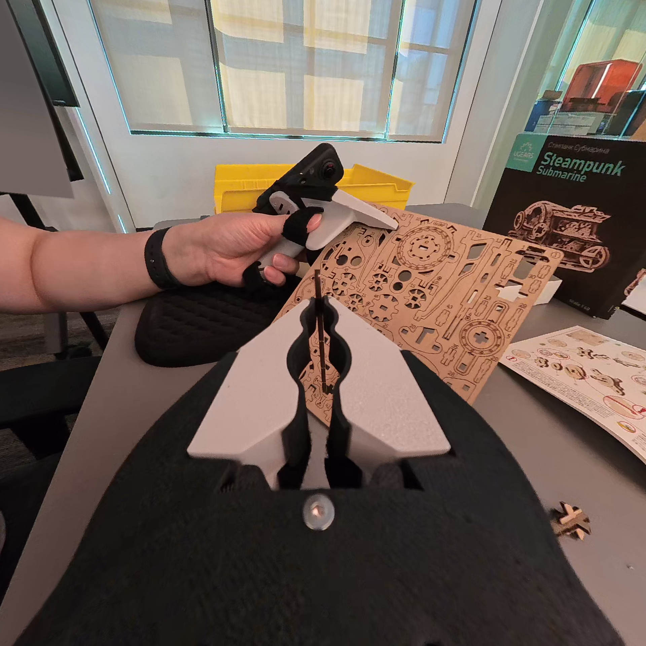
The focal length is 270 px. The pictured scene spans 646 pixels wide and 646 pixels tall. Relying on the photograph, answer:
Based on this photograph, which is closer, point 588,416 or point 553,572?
point 553,572

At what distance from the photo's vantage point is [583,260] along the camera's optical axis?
32.0 cm

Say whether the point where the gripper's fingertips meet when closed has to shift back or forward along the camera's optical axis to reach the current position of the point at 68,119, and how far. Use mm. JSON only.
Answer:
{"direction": "forward", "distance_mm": 1633}

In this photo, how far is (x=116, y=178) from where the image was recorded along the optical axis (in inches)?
83.59

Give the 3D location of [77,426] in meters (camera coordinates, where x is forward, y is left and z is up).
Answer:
(0.190, 0.172, -0.073)

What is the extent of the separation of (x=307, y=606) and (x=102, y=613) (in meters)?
0.03

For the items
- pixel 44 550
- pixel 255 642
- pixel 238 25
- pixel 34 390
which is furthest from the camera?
pixel 238 25

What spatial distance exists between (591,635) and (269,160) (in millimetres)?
2892

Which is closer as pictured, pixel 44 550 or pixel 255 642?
pixel 255 642

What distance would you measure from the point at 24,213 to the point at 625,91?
4.59m

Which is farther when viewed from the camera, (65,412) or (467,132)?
(467,132)

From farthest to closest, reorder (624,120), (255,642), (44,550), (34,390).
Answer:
(624,120)
(34,390)
(44,550)
(255,642)

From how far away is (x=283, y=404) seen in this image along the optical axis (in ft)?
0.25

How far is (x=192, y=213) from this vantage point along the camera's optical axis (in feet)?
8.09

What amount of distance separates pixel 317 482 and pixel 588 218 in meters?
0.40

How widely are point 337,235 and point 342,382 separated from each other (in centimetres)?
17.9

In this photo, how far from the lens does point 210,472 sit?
0.198 feet

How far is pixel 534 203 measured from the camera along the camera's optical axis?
0.35m

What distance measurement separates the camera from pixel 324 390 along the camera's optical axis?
0.634 feet

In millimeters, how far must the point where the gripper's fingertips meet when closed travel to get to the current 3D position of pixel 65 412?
376

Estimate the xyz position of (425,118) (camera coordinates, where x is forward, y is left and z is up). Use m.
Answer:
(2.794, -1.056, 2.103)

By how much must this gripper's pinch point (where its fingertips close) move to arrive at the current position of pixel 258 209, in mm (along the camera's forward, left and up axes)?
(174, 76, 124)

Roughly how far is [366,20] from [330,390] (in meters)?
3.23

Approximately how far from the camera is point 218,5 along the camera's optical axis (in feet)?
6.18

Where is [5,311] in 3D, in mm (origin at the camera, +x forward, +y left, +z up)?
(317, 371, 14)

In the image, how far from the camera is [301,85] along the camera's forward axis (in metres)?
2.29

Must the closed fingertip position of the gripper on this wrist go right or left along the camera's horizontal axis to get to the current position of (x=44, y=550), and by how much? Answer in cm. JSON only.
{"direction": "left", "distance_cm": 13.9}
